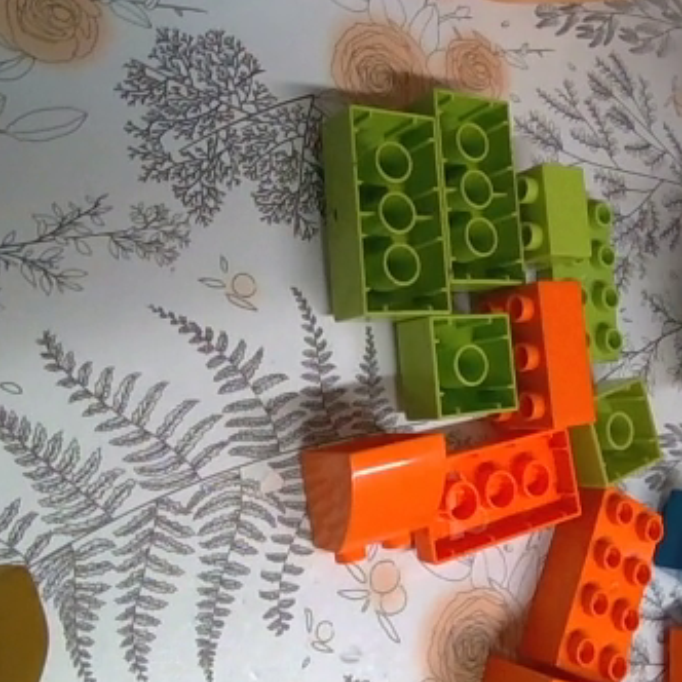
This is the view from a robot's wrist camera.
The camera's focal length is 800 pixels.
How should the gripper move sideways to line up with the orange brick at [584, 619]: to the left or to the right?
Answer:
right
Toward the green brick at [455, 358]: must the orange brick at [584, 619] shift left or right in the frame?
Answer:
left
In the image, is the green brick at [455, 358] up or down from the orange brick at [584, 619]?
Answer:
up
